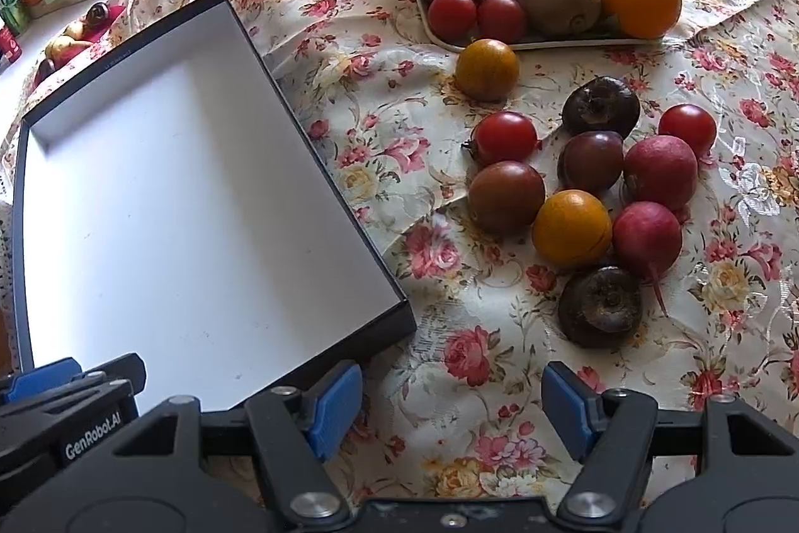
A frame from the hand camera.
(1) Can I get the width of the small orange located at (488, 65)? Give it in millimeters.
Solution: 37mm
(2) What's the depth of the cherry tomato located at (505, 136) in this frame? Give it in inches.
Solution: 9.2in
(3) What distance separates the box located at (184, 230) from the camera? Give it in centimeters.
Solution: 24.8cm
